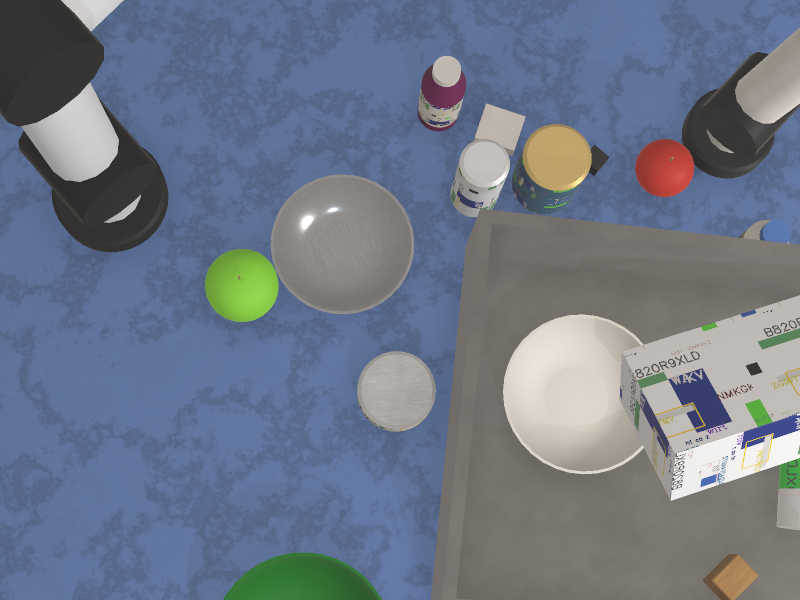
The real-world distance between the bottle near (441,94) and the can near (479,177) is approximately 0.1 m.
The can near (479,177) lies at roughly 1.5 m from the camera.
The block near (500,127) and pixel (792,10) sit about 0.4 m from each other.
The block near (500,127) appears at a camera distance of 1.6 m.
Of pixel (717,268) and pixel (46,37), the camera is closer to pixel (46,37).
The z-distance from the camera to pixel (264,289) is 1.5 m.
